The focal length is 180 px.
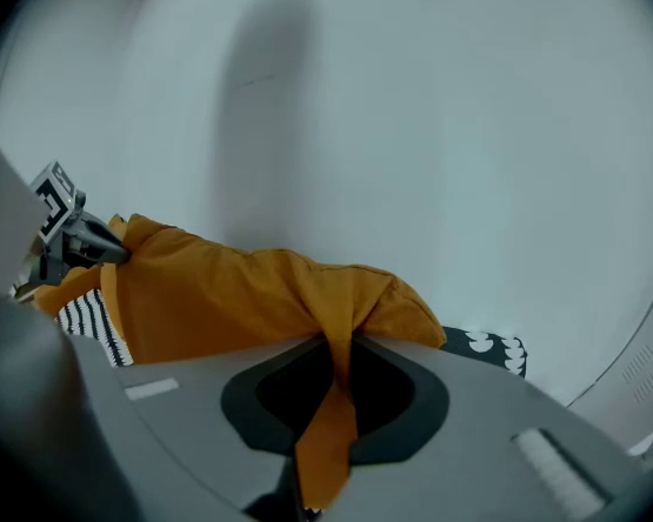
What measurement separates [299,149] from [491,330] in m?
0.414

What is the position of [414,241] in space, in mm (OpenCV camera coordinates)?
(116, -25, 215)

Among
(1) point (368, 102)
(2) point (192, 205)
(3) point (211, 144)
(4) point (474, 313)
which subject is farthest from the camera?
(2) point (192, 205)

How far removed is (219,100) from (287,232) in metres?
0.294

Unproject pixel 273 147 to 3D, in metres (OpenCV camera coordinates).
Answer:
(-0.084, -0.171, 0.236)

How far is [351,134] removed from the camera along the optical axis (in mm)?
190

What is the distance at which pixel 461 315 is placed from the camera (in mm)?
226

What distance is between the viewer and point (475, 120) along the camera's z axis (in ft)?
0.409

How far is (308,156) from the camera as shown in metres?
0.223

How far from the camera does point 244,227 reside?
32.0 centimetres

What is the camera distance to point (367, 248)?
0.802ft

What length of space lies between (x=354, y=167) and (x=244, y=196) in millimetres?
204

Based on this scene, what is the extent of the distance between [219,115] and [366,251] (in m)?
0.366

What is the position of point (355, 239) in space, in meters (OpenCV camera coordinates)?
(0.041, -0.031, 0.246)

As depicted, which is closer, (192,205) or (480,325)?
(480,325)

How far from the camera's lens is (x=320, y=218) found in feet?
0.832

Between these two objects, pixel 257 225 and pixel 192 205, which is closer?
pixel 257 225

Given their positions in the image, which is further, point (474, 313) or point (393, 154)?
point (474, 313)

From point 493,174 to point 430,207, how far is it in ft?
0.298

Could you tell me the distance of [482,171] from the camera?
14.6cm

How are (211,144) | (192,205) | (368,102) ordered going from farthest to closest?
(192,205), (211,144), (368,102)

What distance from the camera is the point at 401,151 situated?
176 mm
